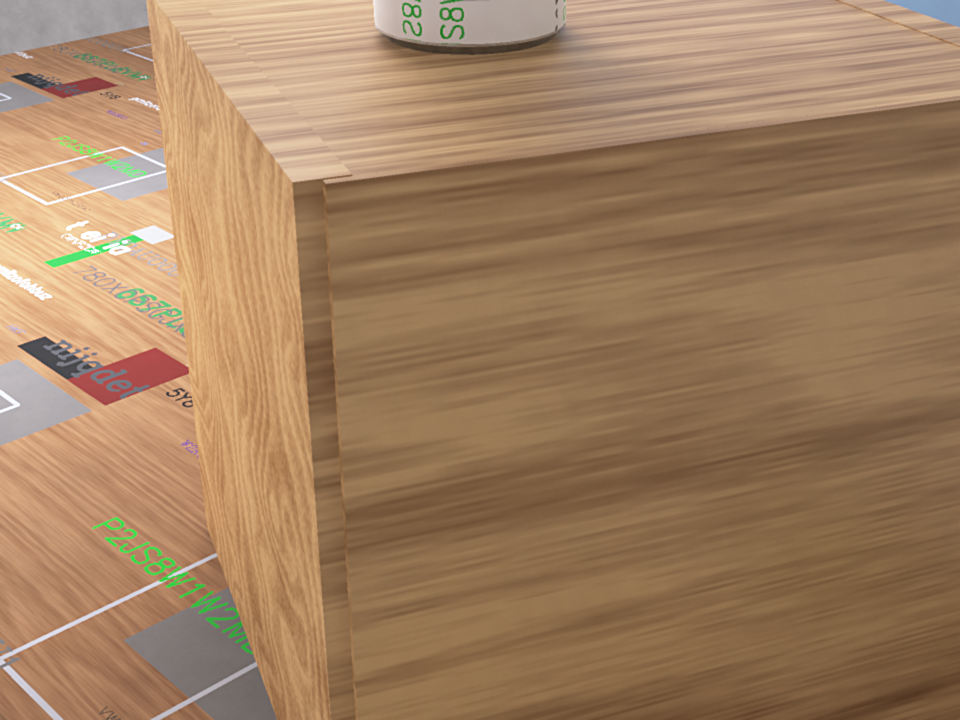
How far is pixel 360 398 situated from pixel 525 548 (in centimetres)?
8.9

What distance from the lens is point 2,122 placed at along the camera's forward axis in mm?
1383

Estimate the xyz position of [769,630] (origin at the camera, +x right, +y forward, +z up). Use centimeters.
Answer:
(11.2, 54.0, -10.4)

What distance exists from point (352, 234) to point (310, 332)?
3.4 centimetres

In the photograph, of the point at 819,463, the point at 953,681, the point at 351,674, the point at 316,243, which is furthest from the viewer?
the point at 953,681

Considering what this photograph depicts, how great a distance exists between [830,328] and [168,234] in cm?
74.0

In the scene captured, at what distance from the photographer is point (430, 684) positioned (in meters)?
0.490

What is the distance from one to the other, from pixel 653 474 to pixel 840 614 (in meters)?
0.121

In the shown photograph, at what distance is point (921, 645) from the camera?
577mm

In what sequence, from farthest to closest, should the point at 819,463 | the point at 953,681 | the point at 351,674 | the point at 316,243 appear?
1. the point at 953,681
2. the point at 819,463
3. the point at 351,674
4. the point at 316,243

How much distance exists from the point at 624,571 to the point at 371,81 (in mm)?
194

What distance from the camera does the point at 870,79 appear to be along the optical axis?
485mm

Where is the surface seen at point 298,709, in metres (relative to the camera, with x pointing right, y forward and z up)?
(-0.072, 0.552, -0.138)

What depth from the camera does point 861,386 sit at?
50.2 cm

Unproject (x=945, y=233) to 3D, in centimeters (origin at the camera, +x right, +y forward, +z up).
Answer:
(16.1, 48.6, 4.4)

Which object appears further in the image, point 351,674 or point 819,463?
point 819,463

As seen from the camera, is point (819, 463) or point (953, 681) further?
point (953, 681)

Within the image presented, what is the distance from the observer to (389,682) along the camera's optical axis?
19.03 inches

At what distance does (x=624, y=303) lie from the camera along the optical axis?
450mm

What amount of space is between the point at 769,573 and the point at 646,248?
15.3 centimetres

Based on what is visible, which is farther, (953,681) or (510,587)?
(953,681)

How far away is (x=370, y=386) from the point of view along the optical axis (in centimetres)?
42.9

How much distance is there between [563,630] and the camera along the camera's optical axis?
502mm
